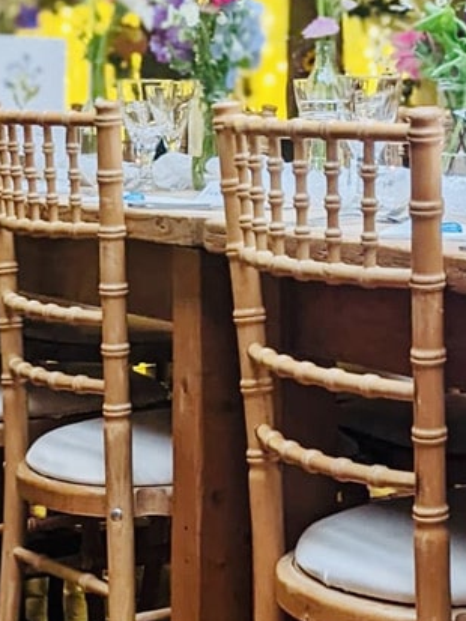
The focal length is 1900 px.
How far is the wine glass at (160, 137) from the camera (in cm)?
266.4
